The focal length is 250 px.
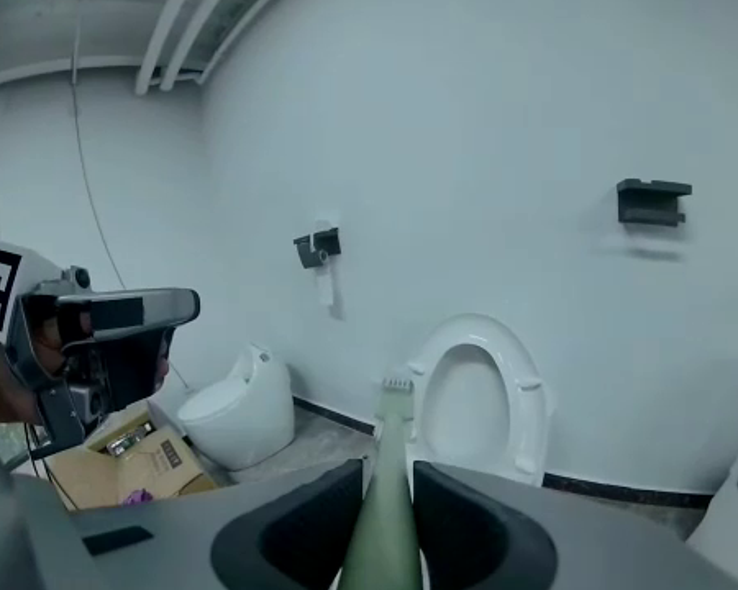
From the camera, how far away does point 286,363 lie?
1591 millimetres

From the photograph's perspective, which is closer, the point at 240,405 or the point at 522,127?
the point at 522,127

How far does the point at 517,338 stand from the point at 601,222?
43.2cm

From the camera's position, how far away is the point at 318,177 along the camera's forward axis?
3.411 ft

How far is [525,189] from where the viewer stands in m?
0.606

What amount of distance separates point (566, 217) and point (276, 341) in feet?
5.344

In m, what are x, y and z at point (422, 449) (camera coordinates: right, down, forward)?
(0.132, 0.389, 0.537)

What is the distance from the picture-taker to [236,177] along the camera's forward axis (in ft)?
4.646

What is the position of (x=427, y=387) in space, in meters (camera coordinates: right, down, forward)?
(0.134, 0.213, 0.533)

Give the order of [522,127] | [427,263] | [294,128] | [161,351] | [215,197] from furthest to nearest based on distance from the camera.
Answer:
[215,197] > [294,128] > [427,263] > [522,127] > [161,351]

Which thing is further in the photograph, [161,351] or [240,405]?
[240,405]

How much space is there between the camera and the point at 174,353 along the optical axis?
1.457 metres

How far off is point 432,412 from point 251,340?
164.5cm

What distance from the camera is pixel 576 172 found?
51.1 cm

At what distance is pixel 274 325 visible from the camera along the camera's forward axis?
60.86 inches

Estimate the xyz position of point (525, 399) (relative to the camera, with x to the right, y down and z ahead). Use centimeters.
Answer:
(30.6, 19.5, 39.8)

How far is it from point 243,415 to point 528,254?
1405 mm

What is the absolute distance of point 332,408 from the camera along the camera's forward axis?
1.430 metres

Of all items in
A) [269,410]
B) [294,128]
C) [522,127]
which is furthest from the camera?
[269,410]

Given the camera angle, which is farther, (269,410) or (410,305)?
(269,410)

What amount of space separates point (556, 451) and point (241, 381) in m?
1.572

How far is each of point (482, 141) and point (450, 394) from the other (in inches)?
28.10

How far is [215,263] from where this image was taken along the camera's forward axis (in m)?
1.725
